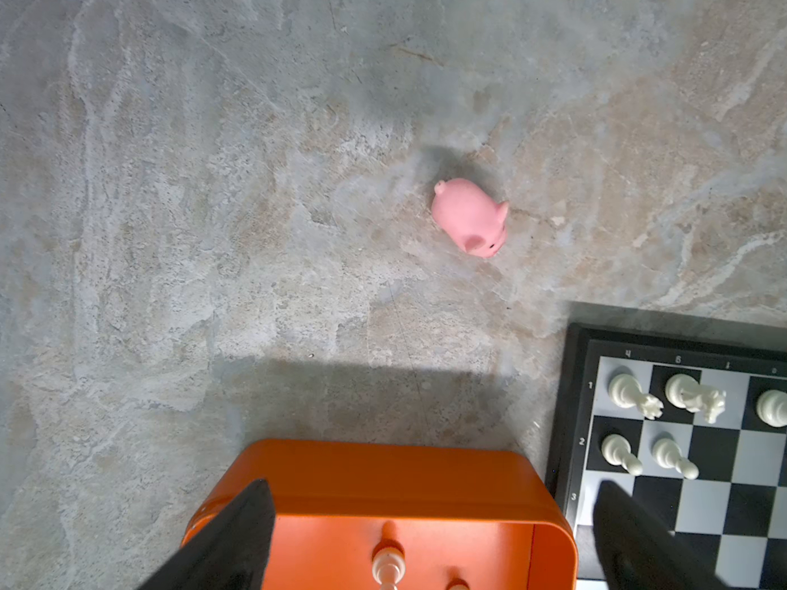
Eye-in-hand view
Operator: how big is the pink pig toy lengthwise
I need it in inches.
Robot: I'd say 1.7 inches.
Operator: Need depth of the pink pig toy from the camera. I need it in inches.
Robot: Depth: 7.9 inches.
